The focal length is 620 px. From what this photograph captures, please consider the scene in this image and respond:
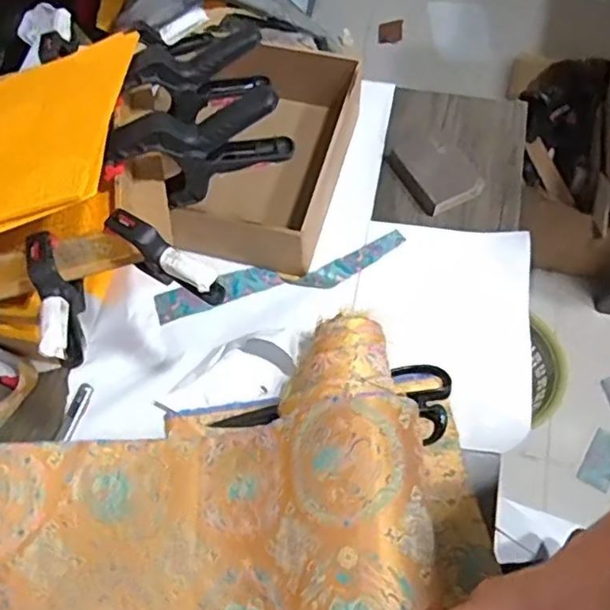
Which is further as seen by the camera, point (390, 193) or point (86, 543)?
point (390, 193)

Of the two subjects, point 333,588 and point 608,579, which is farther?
point 333,588

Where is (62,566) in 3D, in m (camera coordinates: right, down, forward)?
(-0.232, 0.251, 0.585)

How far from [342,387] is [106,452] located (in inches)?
10.17

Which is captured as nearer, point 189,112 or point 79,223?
point 79,223

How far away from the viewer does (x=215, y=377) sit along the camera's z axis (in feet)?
2.17

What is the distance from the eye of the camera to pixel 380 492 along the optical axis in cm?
50.8

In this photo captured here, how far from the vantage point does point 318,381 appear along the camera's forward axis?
22.03 inches

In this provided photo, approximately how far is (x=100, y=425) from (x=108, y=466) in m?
0.04

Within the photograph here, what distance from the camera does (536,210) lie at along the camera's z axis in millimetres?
1283

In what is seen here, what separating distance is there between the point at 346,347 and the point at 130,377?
246mm

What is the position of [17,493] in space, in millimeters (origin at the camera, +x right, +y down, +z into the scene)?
(-288, 189, 612)

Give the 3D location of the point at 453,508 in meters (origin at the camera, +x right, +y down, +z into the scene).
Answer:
(0.142, 0.195, 0.590)

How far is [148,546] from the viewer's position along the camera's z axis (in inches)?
23.30

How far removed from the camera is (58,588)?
57.8 cm

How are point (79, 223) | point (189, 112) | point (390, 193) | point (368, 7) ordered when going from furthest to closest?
point (368, 7) → point (390, 193) → point (189, 112) → point (79, 223)

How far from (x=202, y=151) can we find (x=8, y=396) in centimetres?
33.8

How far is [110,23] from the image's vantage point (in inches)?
43.66

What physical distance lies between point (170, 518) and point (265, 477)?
0.348 ft

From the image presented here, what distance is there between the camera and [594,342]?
138.3cm

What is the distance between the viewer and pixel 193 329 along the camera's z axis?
0.68m

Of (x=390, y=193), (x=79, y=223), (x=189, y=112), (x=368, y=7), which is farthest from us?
(x=368, y=7)

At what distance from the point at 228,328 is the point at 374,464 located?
0.24 meters
